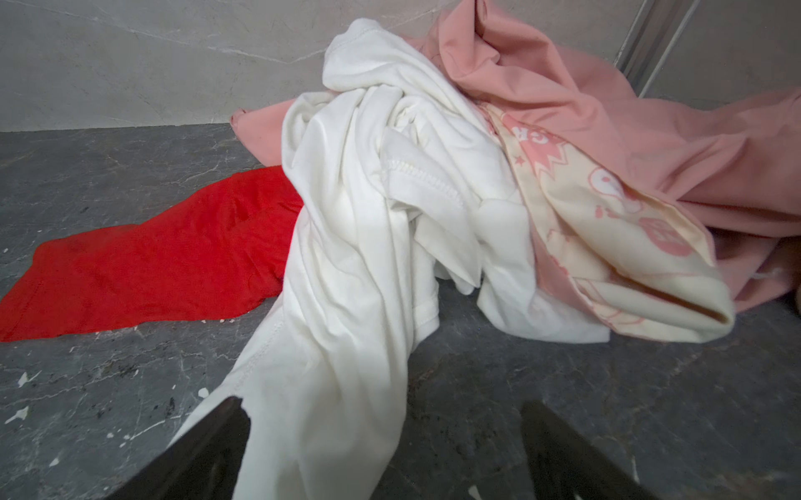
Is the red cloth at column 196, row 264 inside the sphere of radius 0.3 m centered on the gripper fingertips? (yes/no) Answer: yes
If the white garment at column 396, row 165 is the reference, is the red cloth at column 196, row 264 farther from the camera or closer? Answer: farther
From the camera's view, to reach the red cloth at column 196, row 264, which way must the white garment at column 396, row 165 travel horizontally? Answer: left
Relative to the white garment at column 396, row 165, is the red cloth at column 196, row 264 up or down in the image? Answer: down
